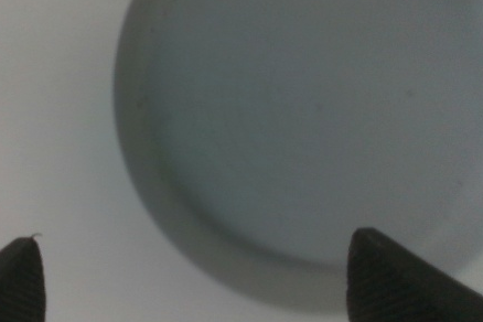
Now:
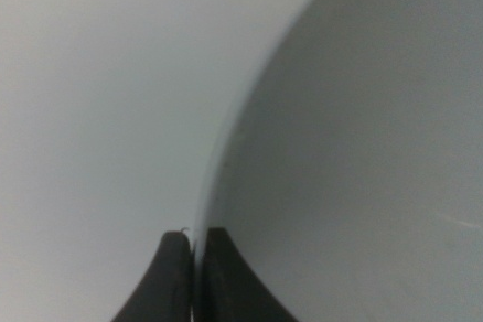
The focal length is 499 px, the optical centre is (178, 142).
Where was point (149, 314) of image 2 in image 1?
on the gripper
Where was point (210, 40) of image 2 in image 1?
out of view
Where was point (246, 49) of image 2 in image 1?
out of view
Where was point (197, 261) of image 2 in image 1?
on the gripper
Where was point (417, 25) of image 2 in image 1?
out of view
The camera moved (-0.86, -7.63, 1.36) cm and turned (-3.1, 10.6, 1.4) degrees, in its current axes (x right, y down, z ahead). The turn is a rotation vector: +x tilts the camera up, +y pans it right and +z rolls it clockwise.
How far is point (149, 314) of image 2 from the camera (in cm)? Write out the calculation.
Match in image 1: it moves with the camera, so can't triangulate
Depth by eye ~ 8.2 cm
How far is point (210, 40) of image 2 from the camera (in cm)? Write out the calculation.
Match in image 1: out of view, so can't triangulate
Depth by eye ~ 20.9 cm
